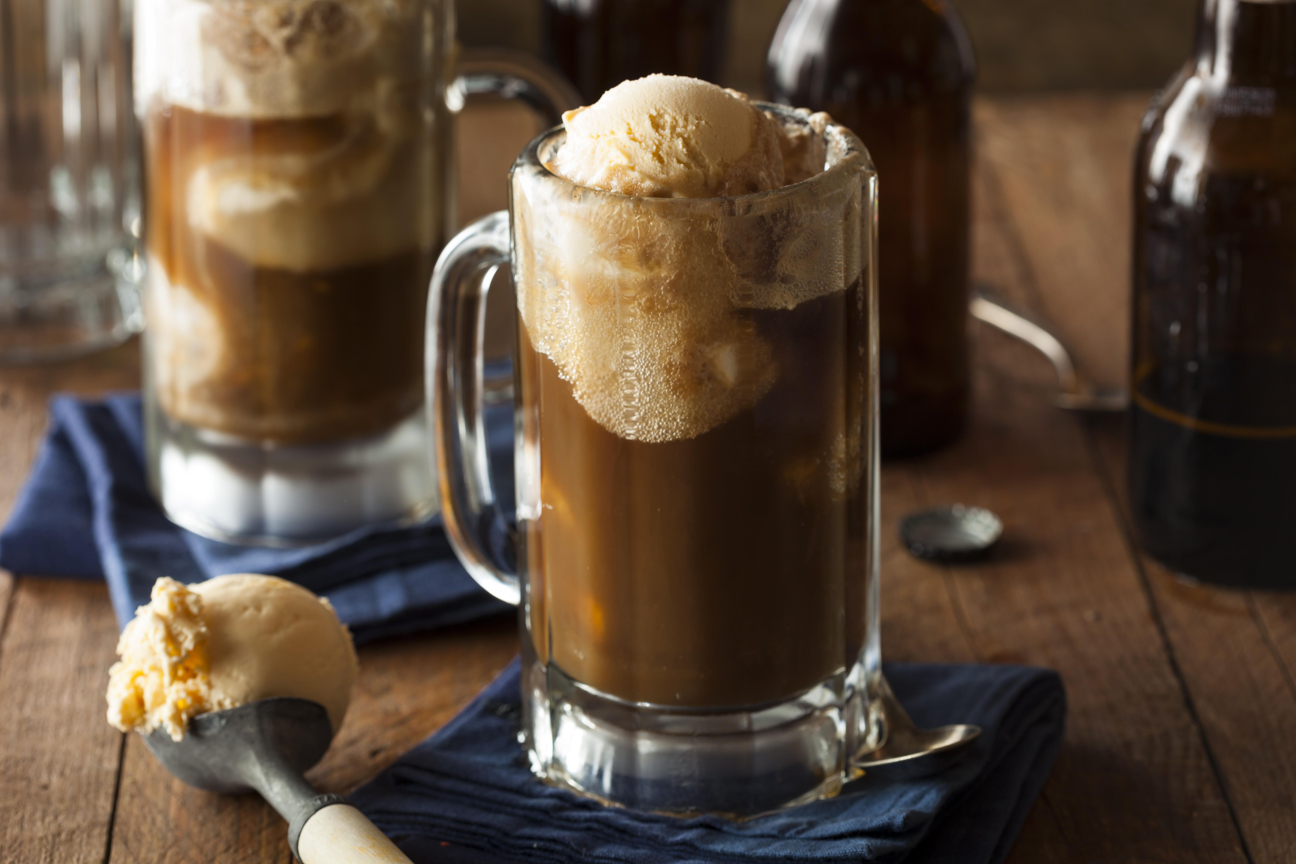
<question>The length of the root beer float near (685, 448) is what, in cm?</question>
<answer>~16.1 cm</answer>
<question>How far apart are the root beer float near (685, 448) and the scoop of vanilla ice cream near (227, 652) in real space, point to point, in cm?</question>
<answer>~11.9 cm</answer>
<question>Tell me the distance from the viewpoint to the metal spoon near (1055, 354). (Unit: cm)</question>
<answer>~77.7 cm</answer>
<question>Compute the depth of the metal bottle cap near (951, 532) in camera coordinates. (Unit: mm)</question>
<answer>~680 mm</answer>
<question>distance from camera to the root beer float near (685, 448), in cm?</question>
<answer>~51.0 cm</answer>
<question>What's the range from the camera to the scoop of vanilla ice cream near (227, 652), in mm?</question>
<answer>~541 mm</answer>
